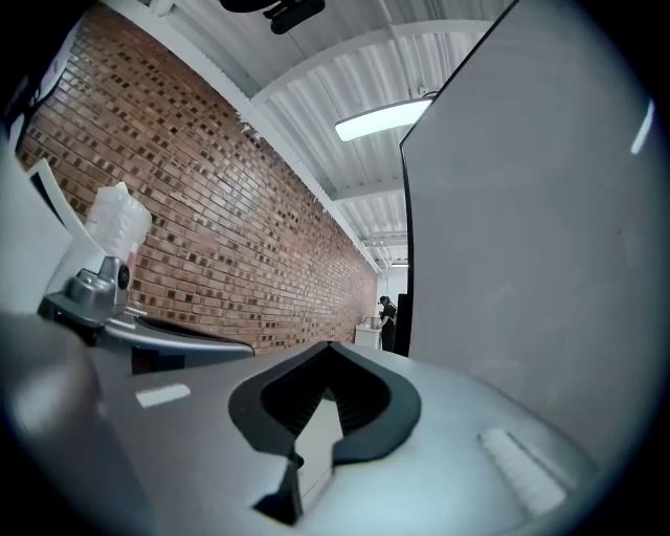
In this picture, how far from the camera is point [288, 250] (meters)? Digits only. 1.532
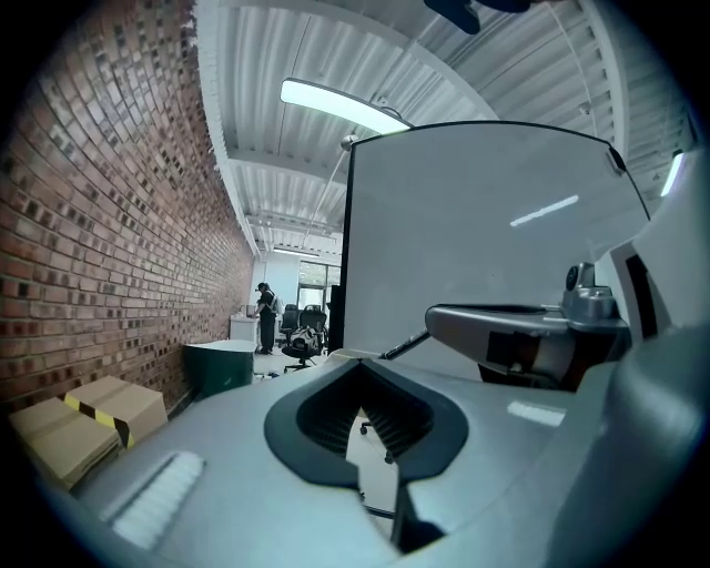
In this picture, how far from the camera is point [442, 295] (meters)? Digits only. 0.357
